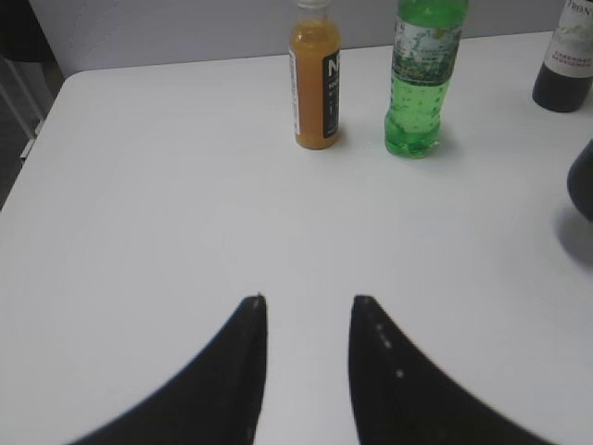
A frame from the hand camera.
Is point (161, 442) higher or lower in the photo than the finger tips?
lower
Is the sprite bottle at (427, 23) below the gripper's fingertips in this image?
no
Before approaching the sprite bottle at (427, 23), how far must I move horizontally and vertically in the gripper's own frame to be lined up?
4.0 inches right, then 3.3 inches up
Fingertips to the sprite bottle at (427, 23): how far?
13.1 inches
